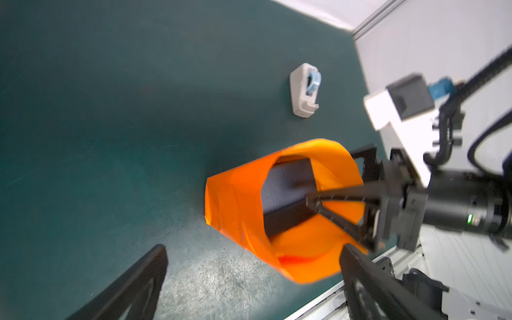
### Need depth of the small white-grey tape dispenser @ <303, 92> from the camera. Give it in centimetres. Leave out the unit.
43.7

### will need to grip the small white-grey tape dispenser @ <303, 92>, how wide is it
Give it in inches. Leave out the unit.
2.7

